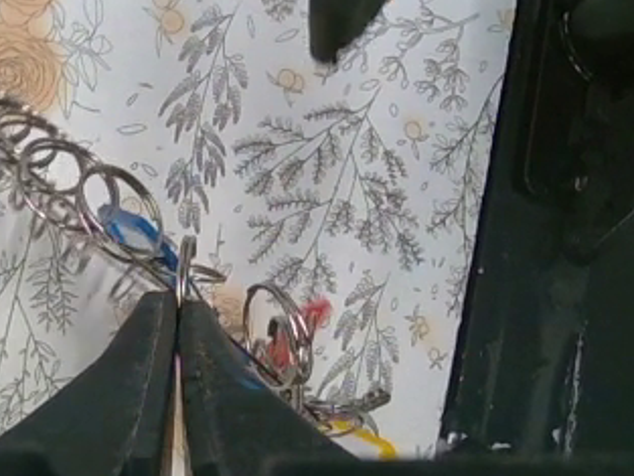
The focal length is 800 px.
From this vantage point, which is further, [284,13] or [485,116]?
[485,116]

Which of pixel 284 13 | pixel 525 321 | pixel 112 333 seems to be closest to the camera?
pixel 112 333

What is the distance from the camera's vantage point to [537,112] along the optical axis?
43.1cm

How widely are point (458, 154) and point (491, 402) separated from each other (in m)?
0.121

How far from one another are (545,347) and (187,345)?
1.087 ft

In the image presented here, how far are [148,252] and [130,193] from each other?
0.027 metres

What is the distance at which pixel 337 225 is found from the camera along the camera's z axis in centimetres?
37.6

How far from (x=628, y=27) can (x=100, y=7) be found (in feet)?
0.838

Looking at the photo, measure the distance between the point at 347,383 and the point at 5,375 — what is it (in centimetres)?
15.1

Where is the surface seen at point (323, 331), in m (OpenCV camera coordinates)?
(0.002, 0.042, 0.364)

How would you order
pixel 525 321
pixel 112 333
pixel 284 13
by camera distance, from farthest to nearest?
1. pixel 525 321
2. pixel 284 13
3. pixel 112 333

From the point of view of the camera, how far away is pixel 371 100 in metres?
0.395

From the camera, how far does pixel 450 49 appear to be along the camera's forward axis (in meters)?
0.422

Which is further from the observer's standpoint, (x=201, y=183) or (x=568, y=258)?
(x=568, y=258)

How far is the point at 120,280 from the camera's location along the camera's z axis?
326 mm

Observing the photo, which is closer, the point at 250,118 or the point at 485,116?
the point at 250,118

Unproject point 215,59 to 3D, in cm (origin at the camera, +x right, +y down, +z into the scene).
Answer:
(-4.7, -8.2, 36.1)

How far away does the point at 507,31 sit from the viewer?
441mm

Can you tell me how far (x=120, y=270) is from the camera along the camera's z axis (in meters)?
0.326

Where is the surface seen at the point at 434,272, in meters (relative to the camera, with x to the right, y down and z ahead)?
(0.055, 0.016, 0.395)

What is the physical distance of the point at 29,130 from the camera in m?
0.315

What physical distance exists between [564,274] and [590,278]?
0.056ft

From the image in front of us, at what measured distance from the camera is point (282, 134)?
0.370 m
